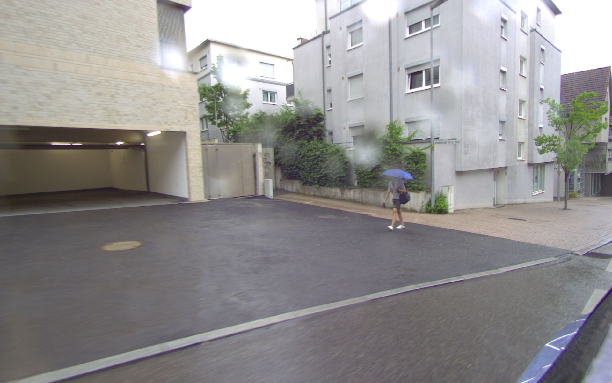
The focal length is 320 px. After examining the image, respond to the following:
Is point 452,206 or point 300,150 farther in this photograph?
point 300,150

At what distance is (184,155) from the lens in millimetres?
12318

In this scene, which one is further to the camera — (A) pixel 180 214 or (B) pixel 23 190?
(B) pixel 23 190

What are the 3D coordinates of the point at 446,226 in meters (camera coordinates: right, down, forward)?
(4.62, 1.17, 10.10)

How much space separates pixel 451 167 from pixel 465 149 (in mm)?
1138

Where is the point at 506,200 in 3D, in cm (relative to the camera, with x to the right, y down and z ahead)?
(1274, 79, 1974)

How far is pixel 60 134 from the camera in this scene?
13249 millimetres

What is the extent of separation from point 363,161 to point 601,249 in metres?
8.83

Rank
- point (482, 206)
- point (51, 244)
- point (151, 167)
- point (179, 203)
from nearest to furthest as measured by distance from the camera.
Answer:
point (51, 244) → point (179, 203) → point (151, 167) → point (482, 206)

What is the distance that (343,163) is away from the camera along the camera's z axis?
645 inches

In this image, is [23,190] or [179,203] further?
[23,190]

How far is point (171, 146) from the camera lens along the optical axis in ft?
43.0

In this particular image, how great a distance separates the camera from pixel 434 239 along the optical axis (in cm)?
812

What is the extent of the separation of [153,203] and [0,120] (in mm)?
4644

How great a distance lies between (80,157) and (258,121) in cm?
1160

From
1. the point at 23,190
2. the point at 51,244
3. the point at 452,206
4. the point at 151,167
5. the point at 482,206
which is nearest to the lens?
the point at 51,244

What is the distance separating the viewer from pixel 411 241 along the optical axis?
7.83 metres

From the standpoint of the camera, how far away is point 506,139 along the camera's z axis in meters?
18.3

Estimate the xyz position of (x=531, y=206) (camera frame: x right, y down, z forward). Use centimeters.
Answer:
(1339, 104, 1849)

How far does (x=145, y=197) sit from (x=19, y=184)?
34.2 feet

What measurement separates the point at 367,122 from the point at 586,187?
3605cm

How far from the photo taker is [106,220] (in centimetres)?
830

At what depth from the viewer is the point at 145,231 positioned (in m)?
7.35
